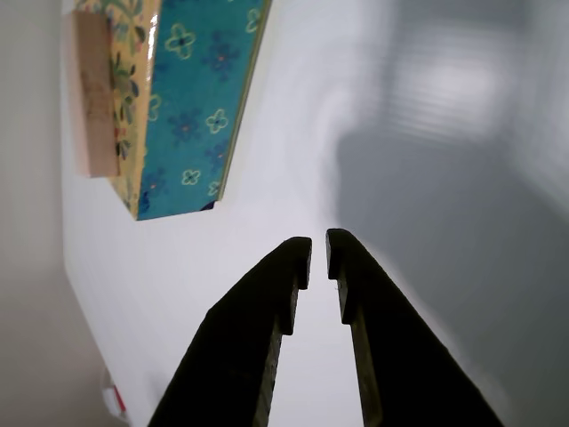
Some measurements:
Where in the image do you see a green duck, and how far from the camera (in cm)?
I don't see the green duck anywhere in the frame.
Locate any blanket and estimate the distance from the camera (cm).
This photo doesn't show any blanket.
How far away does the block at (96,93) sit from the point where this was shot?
Relative to the camera, the block at (96,93) sits at a depth of 19.2 cm.
